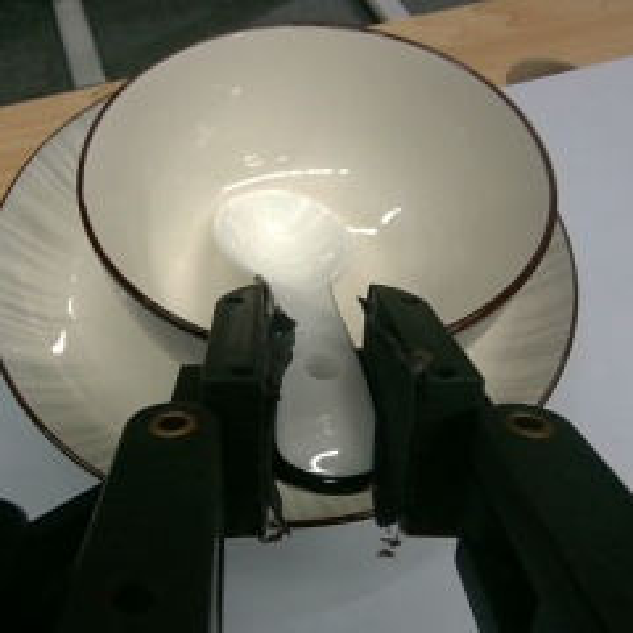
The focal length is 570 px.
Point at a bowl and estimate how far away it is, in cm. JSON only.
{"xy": [336, 117], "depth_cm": 18.0}
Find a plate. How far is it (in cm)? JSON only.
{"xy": [90, 354], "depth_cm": 17.5}
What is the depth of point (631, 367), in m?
0.19
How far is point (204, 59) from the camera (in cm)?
16.4
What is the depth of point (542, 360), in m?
0.16
